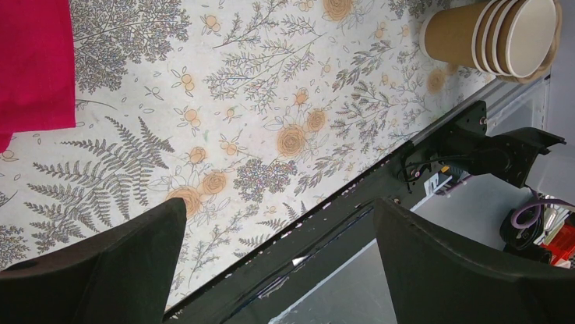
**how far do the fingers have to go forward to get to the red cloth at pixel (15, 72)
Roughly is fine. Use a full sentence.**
The along-axis distance from the fingertips to the red cloth at pixel (15, 72) works out to 13 cm.

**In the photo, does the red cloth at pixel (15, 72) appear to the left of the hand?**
Yes.

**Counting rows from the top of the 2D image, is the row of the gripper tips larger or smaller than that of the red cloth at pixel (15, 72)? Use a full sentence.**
The row number is larger for the gripper tips.

